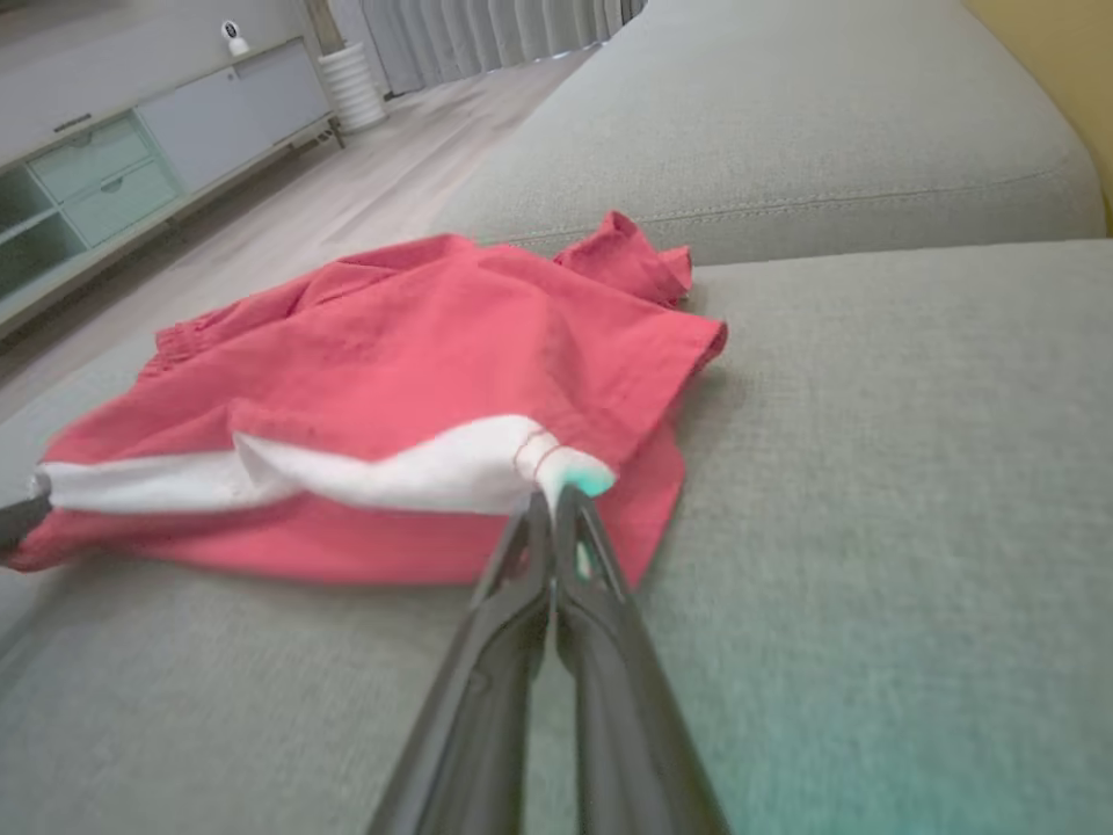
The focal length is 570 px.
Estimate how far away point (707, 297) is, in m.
0.257
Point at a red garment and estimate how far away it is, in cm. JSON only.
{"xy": [439, 332], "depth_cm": 19.6}
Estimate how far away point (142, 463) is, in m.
0.202
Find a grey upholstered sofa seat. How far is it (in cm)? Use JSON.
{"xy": [791, 129], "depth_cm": 43.6}
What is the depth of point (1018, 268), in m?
0.218
